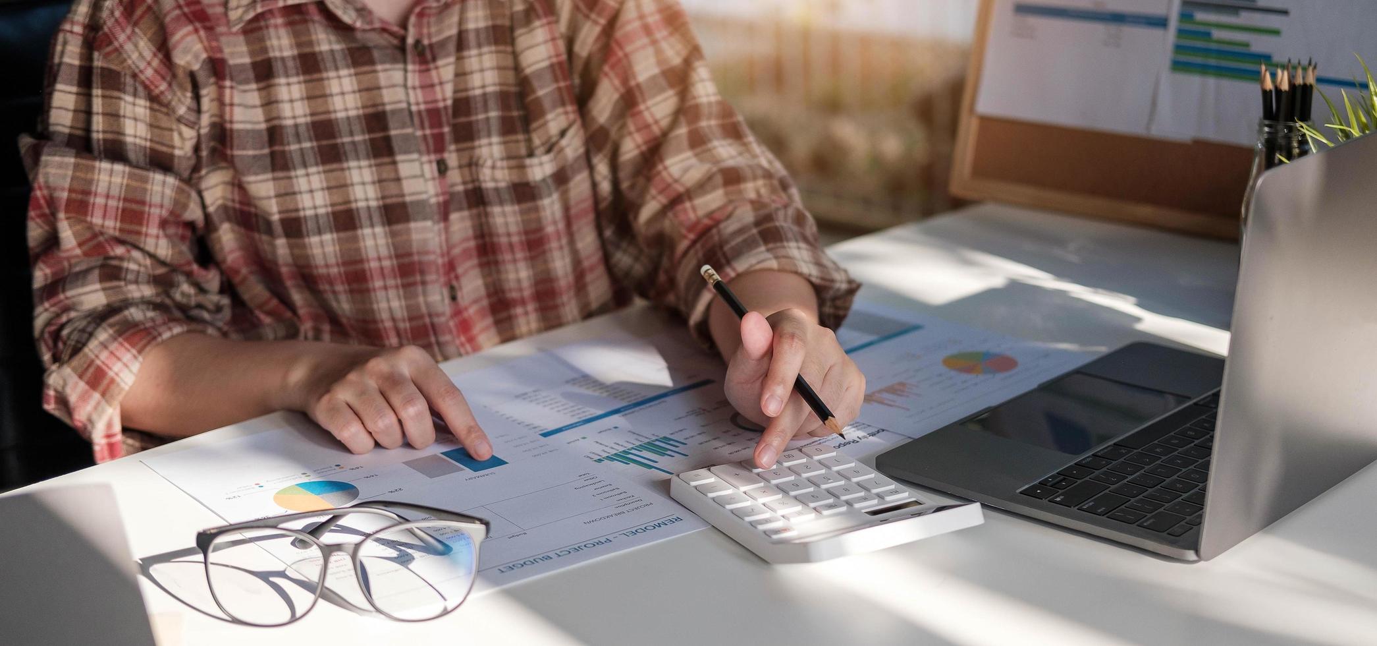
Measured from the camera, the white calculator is 93 centimetres away.
